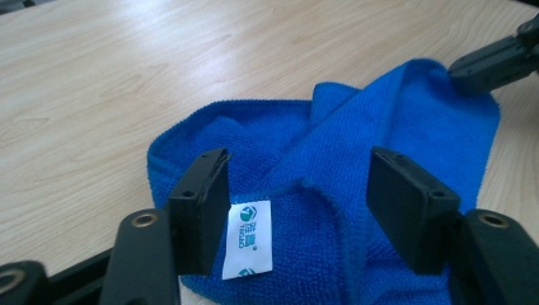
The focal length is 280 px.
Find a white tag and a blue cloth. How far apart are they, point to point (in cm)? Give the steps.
White tag: pixel (249, 257), depth ≈ 10.9 cm
Blue cloth: pixel (319, 231), depth ≈ 11.0 cm
Gap across the image ≈ 2.9 cm
Depth gap = 11.0 - 10.9 = 0.1 cm
Distance = √(gap across the image² + depth gap²) = √(2.9² + 0.1²) = 2.9 cm
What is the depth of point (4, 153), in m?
0.180
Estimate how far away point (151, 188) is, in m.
0.155
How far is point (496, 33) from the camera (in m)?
0.296
